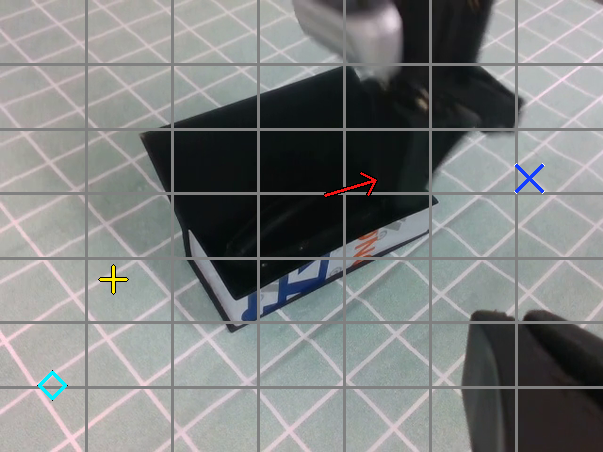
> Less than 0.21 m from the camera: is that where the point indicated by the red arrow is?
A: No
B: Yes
A
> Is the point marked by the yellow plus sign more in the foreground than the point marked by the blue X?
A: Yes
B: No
A
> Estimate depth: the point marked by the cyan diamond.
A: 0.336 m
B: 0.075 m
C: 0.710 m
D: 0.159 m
A
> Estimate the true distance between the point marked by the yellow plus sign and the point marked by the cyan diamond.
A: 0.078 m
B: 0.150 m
A
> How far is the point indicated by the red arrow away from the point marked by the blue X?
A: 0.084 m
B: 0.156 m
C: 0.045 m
B
